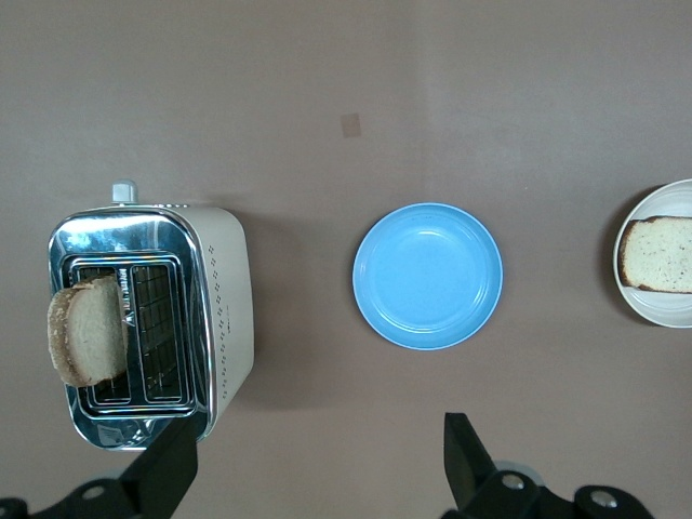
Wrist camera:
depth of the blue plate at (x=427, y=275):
573 mm
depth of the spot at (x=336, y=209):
571 mm
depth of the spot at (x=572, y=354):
594 mm
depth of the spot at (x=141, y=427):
430 mm
